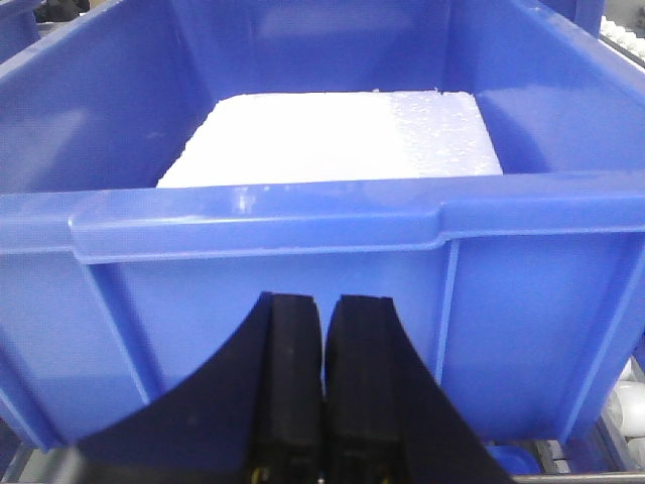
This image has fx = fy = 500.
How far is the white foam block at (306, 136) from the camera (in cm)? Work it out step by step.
Actual span: about 26.3 cm
Endpoints: (188, 141), (486, 130)
Span in the image = sqrt((486 - 188)^2 + (141 - 130)^2) = 298 px
Depth = focal length * actual span / span in the image = 500 * 26.3 / 298 = 44.1 cm
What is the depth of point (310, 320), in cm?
10.3
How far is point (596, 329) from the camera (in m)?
0.21
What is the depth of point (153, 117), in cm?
45.4
